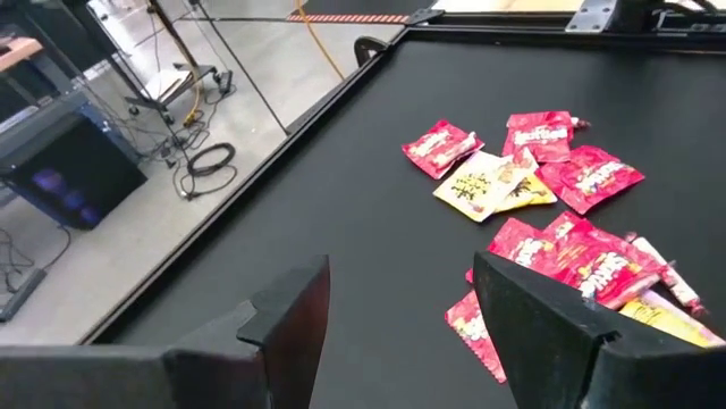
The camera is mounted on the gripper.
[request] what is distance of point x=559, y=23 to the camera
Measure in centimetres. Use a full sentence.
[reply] Point x=559, y=23 appears at a camera distance of 60.5 cm.
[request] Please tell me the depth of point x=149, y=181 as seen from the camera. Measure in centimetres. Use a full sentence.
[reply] From the lens, point x=149, y=181 is about 224.6 cm away.
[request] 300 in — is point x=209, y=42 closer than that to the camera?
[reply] Yes.
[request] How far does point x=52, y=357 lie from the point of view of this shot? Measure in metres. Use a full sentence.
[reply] The depth of point x=52, y=357 is 0.035 m.
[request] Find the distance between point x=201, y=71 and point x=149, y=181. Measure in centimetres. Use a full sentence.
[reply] The segment joining point x=201, y=71 and point x=149, y=181 has a length of 107.6 cm.
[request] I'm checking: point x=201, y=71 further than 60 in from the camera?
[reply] Yes.
